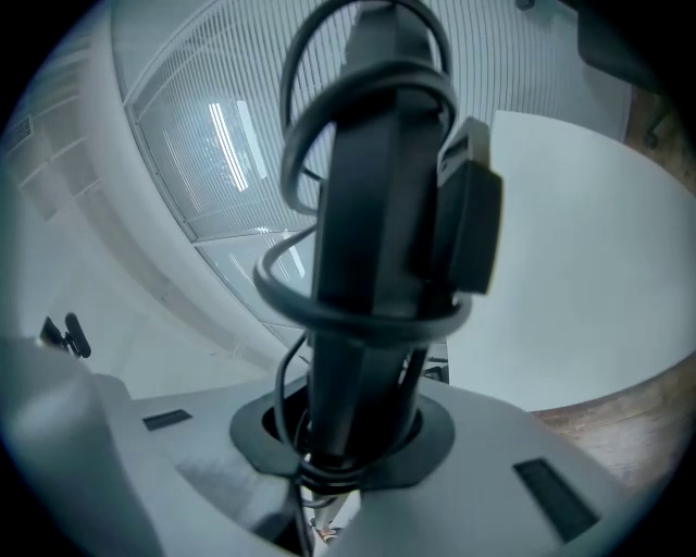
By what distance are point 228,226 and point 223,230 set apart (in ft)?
0.213

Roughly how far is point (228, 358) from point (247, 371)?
569 mm

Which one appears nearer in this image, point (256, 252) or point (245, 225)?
point (245, 225)

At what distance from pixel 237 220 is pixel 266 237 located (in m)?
0.184

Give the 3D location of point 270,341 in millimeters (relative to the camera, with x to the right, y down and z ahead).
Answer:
(-1152, 869, 2175)

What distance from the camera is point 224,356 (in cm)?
215.4

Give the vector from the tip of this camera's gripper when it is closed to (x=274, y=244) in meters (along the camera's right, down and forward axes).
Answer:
(-0.386, -0.247, 0.699)

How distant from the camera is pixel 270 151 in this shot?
1.524 feet

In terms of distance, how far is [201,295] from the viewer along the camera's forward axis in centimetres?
154.1

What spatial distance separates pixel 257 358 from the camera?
9.462 ft

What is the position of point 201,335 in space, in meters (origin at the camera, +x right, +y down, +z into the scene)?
(-2.090, 0.769, 1.796)

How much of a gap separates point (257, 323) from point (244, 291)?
657 millimetres

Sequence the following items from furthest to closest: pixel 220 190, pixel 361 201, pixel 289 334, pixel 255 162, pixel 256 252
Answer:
pixel 289 334, pixel 256 252, pixel 220 190, pixel 255 162, pixel 361 201

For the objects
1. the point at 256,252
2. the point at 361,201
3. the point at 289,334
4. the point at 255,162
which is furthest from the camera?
the point at 289,334

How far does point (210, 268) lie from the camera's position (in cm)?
110.3

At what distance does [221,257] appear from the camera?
0.985m

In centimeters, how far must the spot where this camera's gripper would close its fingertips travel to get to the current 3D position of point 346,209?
9.8

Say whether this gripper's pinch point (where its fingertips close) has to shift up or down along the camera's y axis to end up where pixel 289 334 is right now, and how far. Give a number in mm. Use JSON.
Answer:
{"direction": "down", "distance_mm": 564}

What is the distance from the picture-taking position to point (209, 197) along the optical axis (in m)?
0.637

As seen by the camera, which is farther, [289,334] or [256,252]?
[289,334]

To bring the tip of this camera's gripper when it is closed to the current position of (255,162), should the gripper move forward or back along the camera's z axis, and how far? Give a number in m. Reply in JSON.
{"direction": "forward", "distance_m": 0.393}

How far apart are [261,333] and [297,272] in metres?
1.566

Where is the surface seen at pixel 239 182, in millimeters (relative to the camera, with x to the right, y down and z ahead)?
(-473, -427, 567)

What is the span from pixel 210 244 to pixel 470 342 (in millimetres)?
1485

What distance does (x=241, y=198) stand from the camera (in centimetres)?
62.8

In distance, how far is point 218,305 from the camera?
5.345 ft

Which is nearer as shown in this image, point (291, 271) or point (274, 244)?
point (274, 244)
